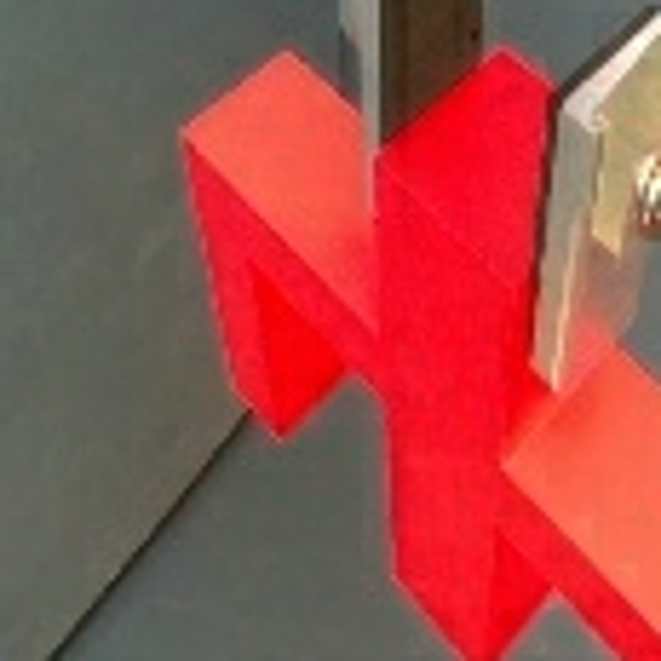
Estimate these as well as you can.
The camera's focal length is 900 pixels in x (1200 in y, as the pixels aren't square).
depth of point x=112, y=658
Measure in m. 0.407
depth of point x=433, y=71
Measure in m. 0.155
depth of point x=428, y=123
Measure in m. 0.157
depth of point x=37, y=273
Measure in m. 0.411
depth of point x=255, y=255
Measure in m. 0.209
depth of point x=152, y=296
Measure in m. 0.439
